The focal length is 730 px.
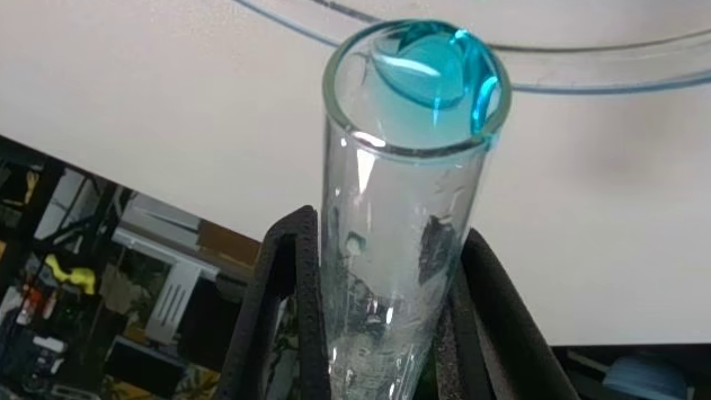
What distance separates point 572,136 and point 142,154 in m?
0.246

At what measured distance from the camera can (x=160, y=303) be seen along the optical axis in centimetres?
284.6

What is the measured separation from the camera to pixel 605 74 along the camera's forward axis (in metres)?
0.085

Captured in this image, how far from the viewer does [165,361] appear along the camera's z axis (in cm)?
271.9

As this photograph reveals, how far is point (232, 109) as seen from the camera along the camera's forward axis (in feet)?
0.862

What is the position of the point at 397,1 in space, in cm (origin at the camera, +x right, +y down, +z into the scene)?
(0.9, -4.3, 16.3)

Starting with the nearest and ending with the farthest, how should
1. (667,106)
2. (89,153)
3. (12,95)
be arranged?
(667,106) → (12,95) → (89,153)

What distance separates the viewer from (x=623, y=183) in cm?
20.3

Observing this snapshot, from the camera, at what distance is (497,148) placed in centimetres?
21.2

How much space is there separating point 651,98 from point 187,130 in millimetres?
198

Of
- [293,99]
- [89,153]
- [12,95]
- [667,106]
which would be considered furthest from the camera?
[89,153]

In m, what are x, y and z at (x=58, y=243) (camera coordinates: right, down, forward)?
(-0.805, 0.119, 1.916)

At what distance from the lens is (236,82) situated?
0.782ft

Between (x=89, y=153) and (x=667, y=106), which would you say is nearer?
(x=667, y=106)

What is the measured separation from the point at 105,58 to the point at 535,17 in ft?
0.548

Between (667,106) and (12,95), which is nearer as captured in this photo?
(667,106)

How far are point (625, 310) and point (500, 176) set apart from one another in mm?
126

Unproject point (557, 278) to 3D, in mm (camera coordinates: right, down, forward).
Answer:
(85, 34, 311)

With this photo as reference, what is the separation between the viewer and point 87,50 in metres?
0.259

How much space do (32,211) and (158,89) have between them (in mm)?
1356

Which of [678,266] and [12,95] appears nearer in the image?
[678,266]

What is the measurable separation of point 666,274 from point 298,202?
0.540 feet

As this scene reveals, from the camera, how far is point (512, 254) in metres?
0.299
